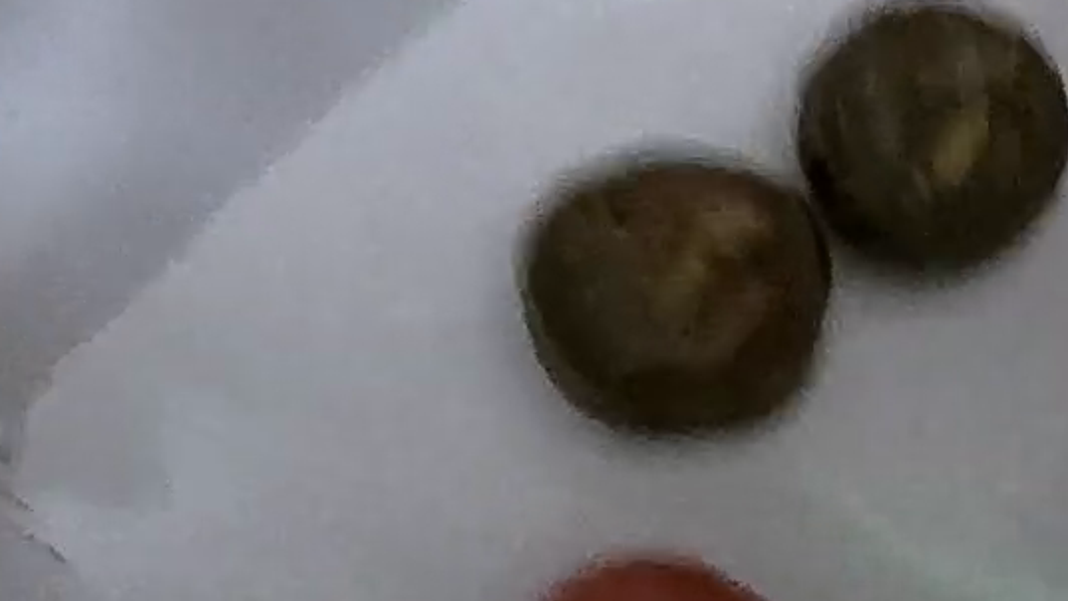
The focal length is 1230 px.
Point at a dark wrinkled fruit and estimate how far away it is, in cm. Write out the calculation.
Position in the image: (675, 277)
Edges: (524, 296), (826, 296)
Span in the image = 826 - 524 = 302 px
True span ~ 4.3 cm
Distance from the camera = focal length * true span / span in the image = 1230 * 4.3 / 302 = 17.5 cm
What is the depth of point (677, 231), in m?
0.166
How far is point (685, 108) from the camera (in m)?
0.193
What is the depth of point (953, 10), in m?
0.173
